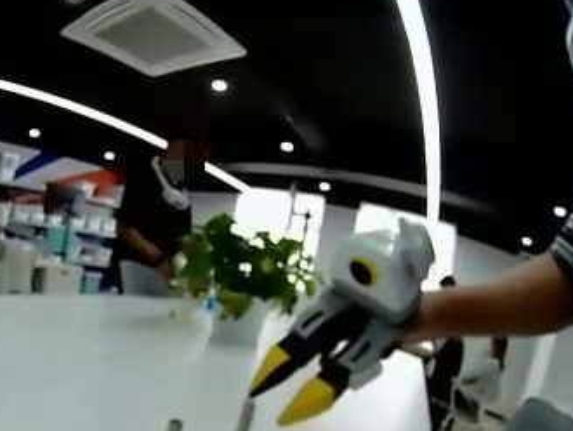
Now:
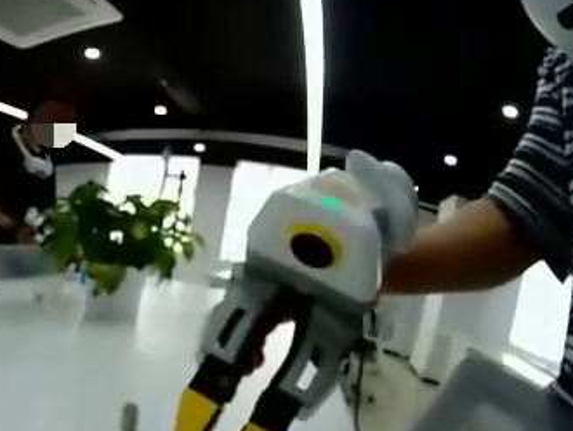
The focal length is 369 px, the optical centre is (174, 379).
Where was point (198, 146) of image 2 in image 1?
[324, 185]
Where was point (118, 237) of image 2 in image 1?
[247, 269]
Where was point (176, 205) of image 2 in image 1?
[300, 245]
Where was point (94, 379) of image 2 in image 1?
[217, 388]
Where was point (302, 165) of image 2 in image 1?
[422, 211]
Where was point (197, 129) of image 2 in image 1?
[321, 168]
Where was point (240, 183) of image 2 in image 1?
[363, 225]
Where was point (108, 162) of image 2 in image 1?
[236, 193]
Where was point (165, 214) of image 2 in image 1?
[291, 252]
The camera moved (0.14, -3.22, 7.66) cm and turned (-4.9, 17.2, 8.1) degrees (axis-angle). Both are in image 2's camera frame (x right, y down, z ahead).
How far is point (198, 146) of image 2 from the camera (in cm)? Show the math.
In image 1: (324, 185)
Lens distortion: too large to triangulate
Depth ≈ 456.1 cm
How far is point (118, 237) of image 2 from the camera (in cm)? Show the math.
In image 1: (247, 269)
Lens distortion: too large to triangulate
Depth ≈ 79.3 cm
